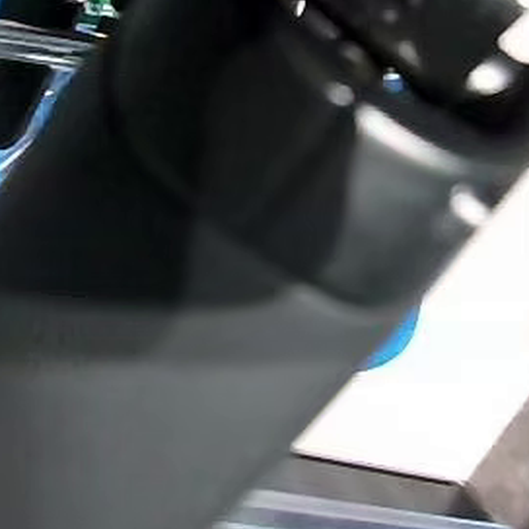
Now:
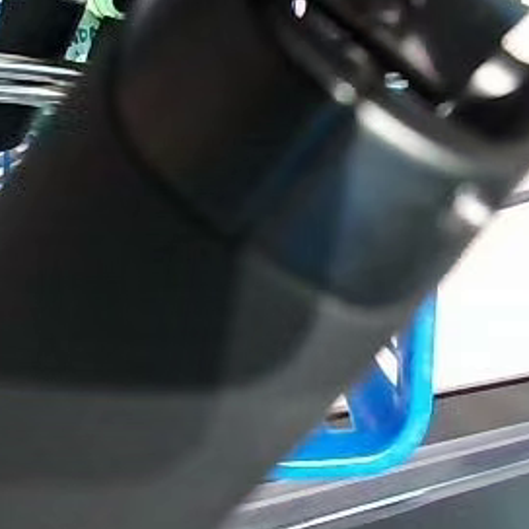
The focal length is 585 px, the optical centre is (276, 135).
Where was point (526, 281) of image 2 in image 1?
[389, 374]
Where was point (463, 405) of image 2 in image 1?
[298, 468]
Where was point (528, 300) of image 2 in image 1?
[385, 392]
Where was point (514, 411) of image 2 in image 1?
[333, 488]
